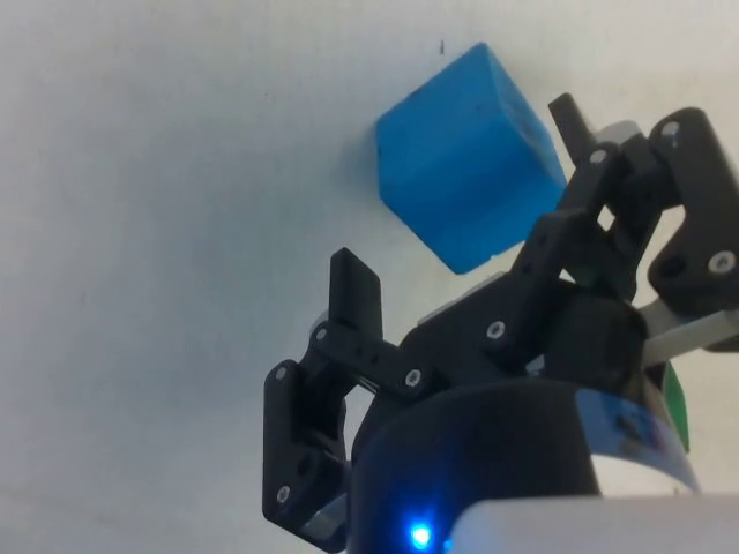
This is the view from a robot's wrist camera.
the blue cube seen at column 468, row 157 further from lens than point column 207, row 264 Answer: no
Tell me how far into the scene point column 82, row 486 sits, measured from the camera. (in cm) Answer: 44.8
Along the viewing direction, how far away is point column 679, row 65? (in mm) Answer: 258
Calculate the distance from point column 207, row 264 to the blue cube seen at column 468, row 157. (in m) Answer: 0.148
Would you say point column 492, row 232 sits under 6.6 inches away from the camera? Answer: no
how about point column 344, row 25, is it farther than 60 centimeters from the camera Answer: no
